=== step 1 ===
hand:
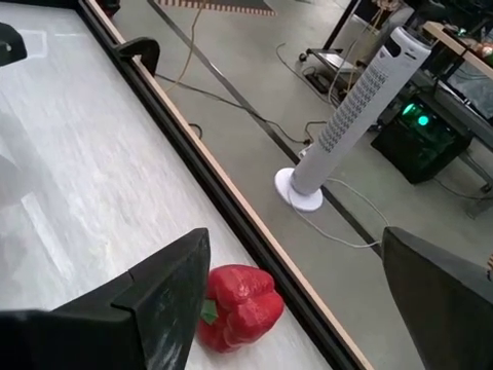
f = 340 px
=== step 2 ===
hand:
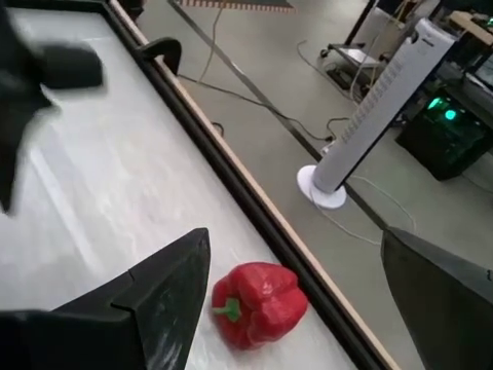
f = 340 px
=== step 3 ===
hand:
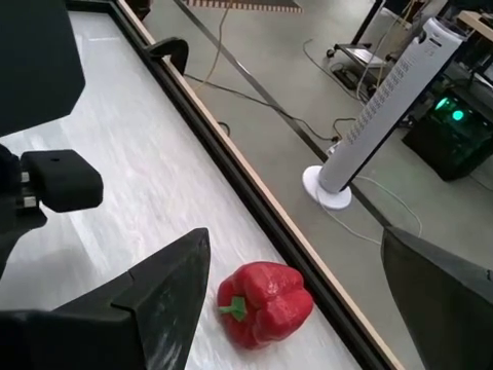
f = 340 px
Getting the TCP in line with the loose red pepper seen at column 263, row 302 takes 0 in to the left and 5 in down.
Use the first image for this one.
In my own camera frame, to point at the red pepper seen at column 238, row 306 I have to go down.
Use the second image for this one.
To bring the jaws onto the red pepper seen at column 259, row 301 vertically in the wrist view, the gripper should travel 5 in down.
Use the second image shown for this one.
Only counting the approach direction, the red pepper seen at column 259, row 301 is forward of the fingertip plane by 5 in.
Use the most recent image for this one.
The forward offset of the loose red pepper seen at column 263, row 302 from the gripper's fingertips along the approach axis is 5 in.
